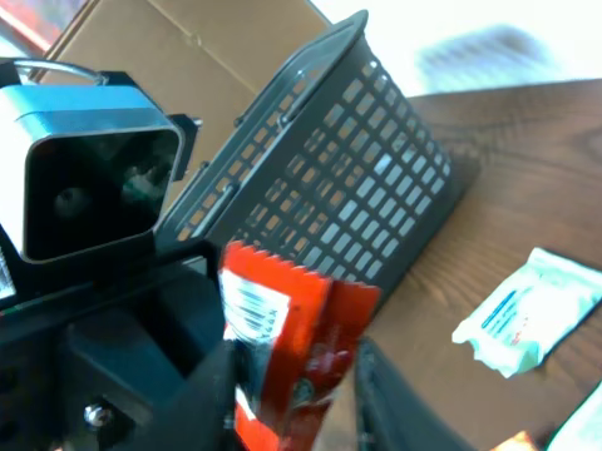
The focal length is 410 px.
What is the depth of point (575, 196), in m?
0.437
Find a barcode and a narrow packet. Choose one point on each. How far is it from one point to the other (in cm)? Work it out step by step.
Barcode: pixel (256, 305), depth ≈ 8.9 cm
Narrow packet: pixel (542, 300), depth ≈ 36.7 cm
Offset across the image ≈ 24.2 cm
Depth offset = 36.7 − 8.9 = 27.8 cm
Total distance = √(offset across the image² + depth offset²) = √(24.2² + 27.8²) = 36.9 cm
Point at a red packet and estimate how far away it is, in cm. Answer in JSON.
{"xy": [297, 313], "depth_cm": 8.3}
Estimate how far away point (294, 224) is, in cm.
47.8
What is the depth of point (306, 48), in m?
0.651
